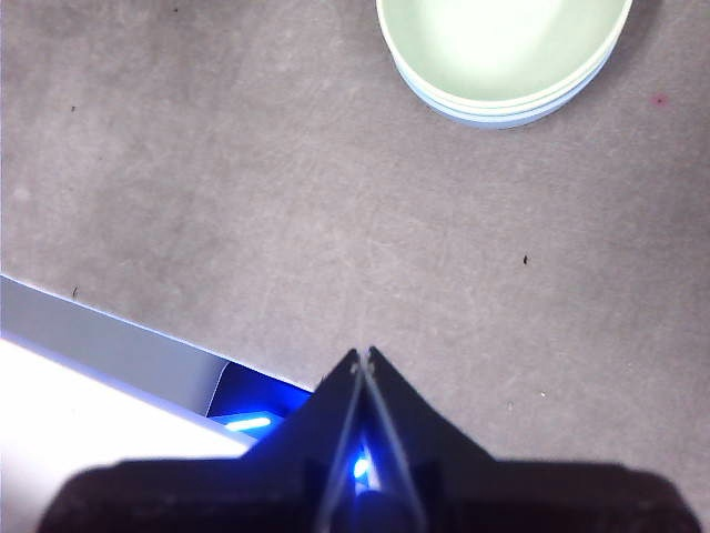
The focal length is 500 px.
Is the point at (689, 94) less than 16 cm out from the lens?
no
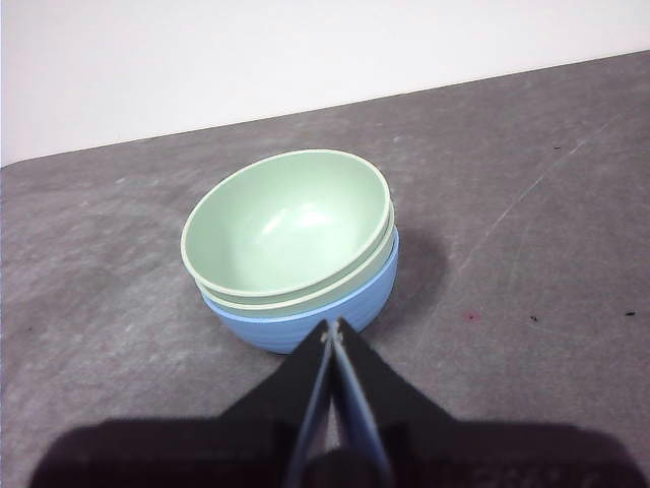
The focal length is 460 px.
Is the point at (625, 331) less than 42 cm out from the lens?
yes
